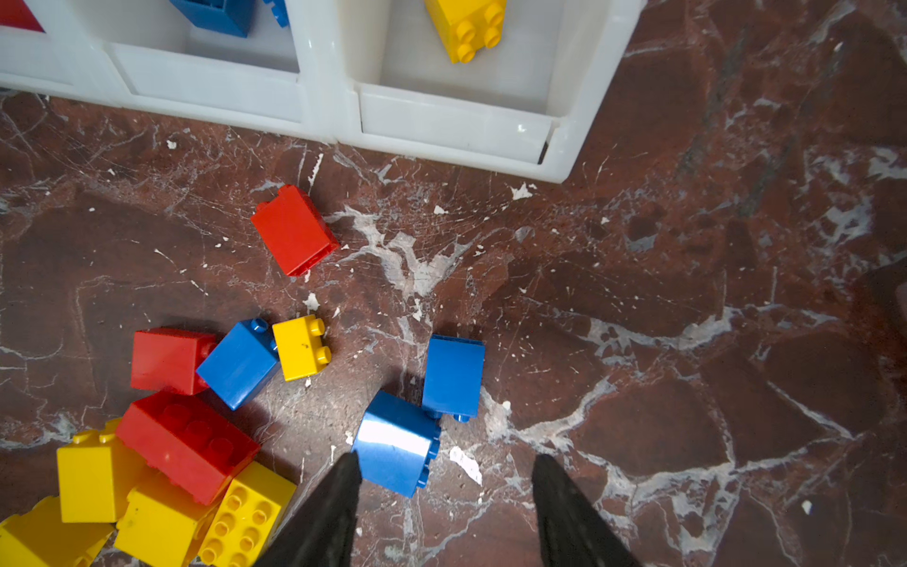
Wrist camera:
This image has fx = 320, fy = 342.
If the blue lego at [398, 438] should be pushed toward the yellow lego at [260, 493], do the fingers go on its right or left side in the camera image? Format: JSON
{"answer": "right"}
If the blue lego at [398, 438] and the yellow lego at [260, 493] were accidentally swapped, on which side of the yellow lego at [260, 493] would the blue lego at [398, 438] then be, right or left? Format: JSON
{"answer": "left"}
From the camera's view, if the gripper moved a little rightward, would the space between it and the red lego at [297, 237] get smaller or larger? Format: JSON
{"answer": "larger"}
